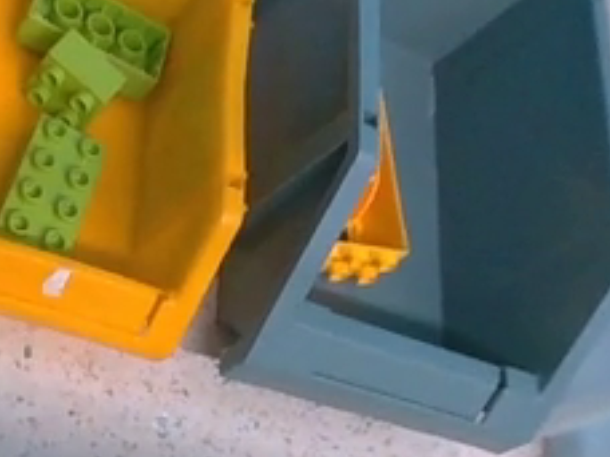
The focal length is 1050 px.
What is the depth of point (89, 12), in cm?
46.8
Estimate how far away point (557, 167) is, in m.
0.49
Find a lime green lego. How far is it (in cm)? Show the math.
Pixel: (46, 204)
Opposite edges: (16, 171), (90, 201)
Size in pixels = √((90 - 16)² + (201 - 171)²) = 80 px
Real size ≈ 3.2 cm
Depth = focal length · real size / size in pixels = 1050 · 3.2 / 80 = 42.0 cm
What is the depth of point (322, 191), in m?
0.40
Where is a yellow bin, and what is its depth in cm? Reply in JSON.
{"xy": [167, 212], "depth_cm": 42.6}
